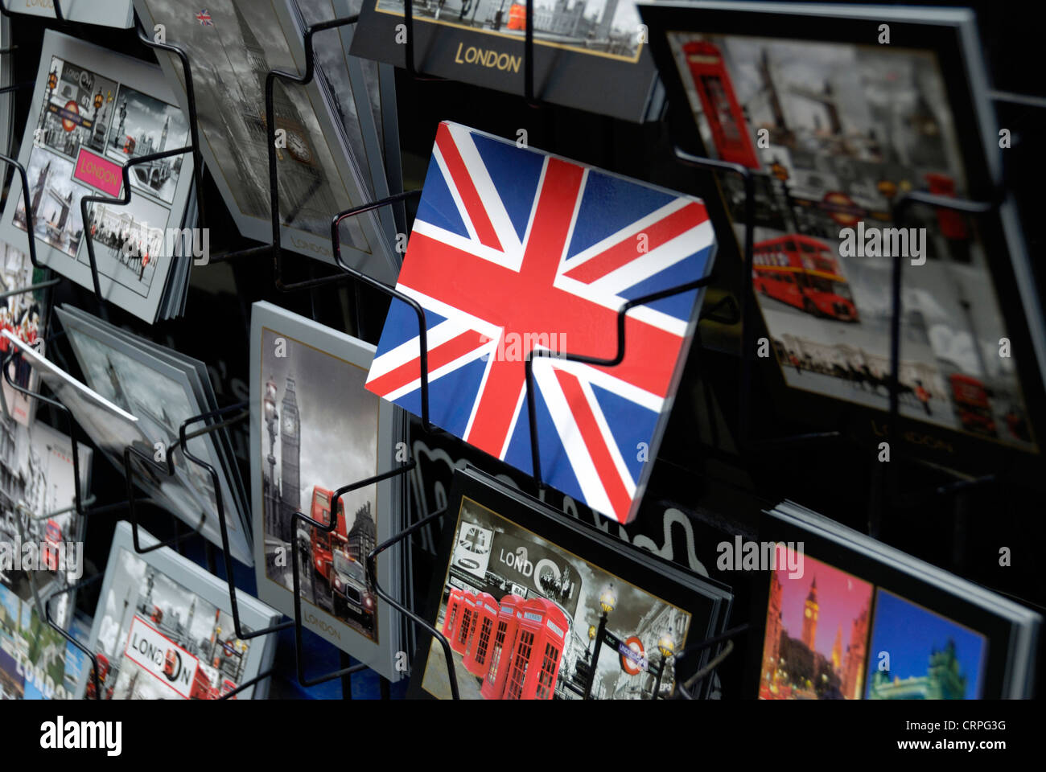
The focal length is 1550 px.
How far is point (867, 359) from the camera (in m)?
0.483
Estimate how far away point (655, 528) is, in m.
0.594
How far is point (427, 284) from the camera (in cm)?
59.9
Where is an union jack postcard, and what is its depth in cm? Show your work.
Pixel: (555, 300)
Opposite edges: (483, 134), (621, 520)
Span in pixels = sqrt((621 - 483)^2 + (520 - 134)^2) = 410 px
True span ≈ 14.7 cm
Depth = focal length * true span / span in pixels = 1550 * 14.7 / 410 = 55.6 cm
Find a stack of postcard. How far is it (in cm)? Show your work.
Pixel: (310, 478)
Opposite edges: (294, 315), (369, 667)
Span in pixels = sqrt((369 - 294)^2 + (667 - 315)^2) = 360 px
True span ≈ 16.3 cm
Depth = focal length * true span / span in pixels = 1550 * 16.3 / 360 = 70.2 cm
